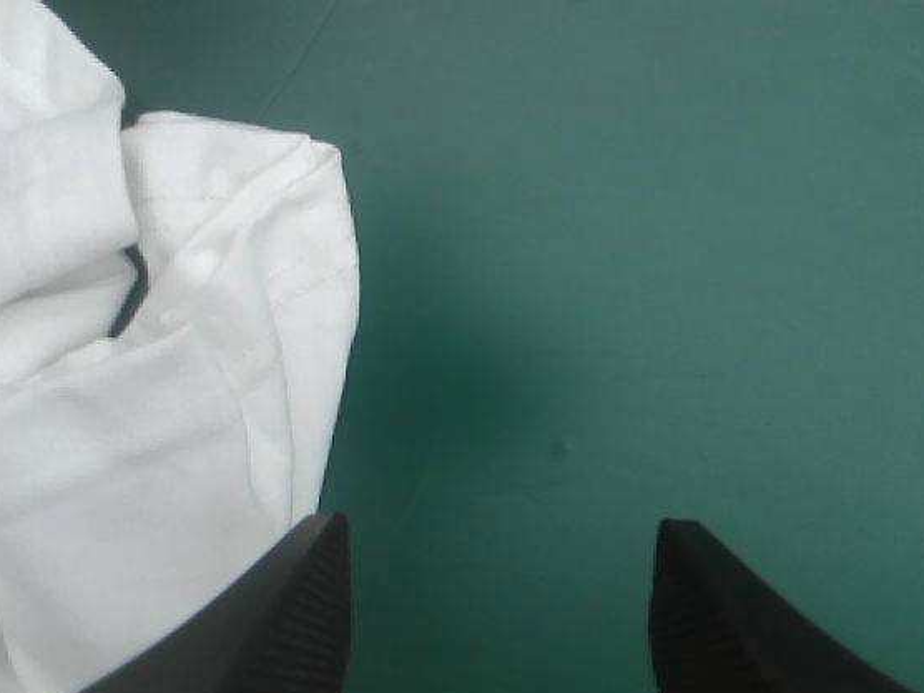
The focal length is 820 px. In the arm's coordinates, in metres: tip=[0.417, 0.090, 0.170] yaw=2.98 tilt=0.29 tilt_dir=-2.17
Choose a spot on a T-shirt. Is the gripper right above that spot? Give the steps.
T-shirt: pixel (112, 381)
Going straight down, the gripper lands at: (457, 457)
Offset right in the image ≈ -0.076 m
Offset up in the image ≈ 0.020 m
Image right, in the arm's axes = (cos(yaw), sin(yaw)) = (cos(2.98), sin(2.98)) = (-0.987, 0.161)
Image up, in the arm's axes = (-sin(yaw), cos(yaw)) = (-0.161, -0.987)
Move = offset right × image right + offset up × image up = -0.076 × (-0.987, 0.161) + 0.020 × (-0.161, -0.987) = (0.072, -0.032) m
Target = tip + move = (0.417, 0.090) + (0.072, -0.032) = (0.489, 0.058) m
Length of the move = √(0.072² + (-0.032)²) = 0.079 m
Lined up (within 0.02 m)? 0.079 ≥ 0.02, so no
